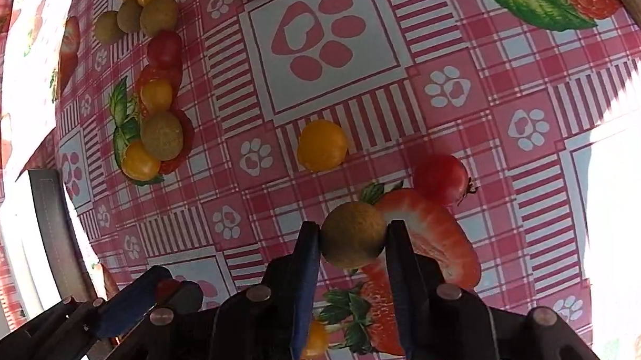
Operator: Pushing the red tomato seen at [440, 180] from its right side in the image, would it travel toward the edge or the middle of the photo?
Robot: the middle
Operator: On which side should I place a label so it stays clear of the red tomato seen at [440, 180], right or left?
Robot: left
